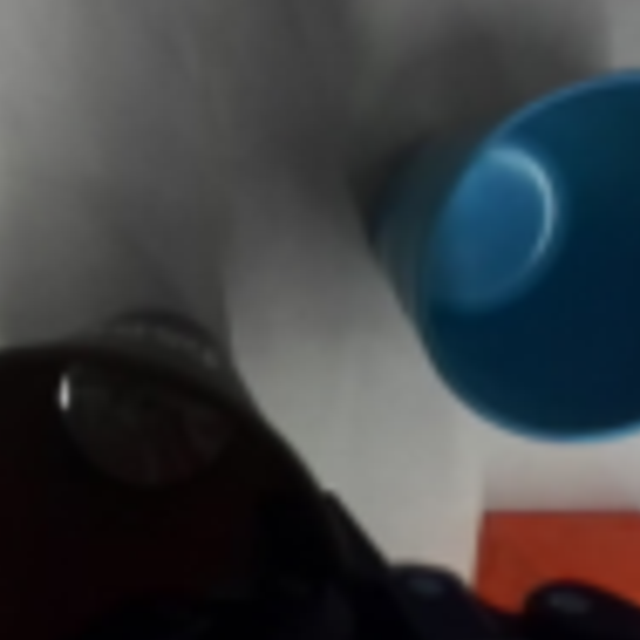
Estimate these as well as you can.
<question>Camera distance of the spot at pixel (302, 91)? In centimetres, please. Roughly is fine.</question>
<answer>Depth: 24 centimetres.</answer>
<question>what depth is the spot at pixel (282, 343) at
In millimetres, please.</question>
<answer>The camera is 259 millimetres from the spot at pixel (282, 343).</answer>
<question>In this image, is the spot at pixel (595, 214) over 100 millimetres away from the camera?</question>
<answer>Yes</answer>
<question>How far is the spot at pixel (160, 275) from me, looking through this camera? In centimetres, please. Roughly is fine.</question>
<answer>Roughly 25 centimetres from the viewpoint.</answer>
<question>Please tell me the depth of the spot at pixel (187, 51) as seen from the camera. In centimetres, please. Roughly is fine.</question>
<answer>It's roughly 24 centimetres from the lens.</answer>
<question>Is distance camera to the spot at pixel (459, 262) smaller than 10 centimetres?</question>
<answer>No</answer>
